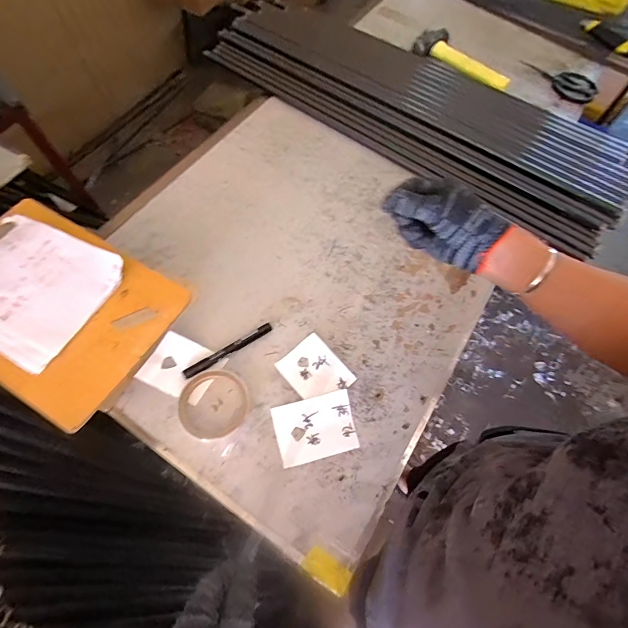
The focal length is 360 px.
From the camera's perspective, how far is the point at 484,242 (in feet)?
1.213

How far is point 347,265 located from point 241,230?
0.639ft

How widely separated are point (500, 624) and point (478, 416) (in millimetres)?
1241

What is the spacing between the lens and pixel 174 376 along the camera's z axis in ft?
1.661

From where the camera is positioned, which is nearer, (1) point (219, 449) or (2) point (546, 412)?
(1) point (219, 449)

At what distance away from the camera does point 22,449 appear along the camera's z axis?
1.944ft

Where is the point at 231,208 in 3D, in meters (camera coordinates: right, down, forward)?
(-0.148, -0.191, 0.651)

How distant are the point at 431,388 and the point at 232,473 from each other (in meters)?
0.295

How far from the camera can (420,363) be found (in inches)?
21.13

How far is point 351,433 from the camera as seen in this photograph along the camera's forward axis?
0.487 meters

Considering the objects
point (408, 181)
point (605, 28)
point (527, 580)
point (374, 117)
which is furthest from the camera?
point (605, 28)

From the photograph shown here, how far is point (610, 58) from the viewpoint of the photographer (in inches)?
35.93

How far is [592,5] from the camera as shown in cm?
95.5

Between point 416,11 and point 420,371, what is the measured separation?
108.7 cm

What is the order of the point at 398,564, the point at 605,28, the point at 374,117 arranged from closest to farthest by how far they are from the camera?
the point at 398,564, the point at 374,117, the point at 605,28

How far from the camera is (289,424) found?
1.591 ft

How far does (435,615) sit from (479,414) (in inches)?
47.49

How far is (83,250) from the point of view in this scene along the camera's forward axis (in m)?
0.453

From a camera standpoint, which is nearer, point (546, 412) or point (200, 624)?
point (200, 624)

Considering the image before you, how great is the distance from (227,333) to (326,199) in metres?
0.313

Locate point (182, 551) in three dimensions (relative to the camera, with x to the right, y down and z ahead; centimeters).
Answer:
(-27.6, 50.1, 76.0)

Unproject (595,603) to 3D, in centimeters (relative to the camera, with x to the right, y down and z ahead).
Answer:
(13.6, 14.0, 17.5)

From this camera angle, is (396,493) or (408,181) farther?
(396,493)
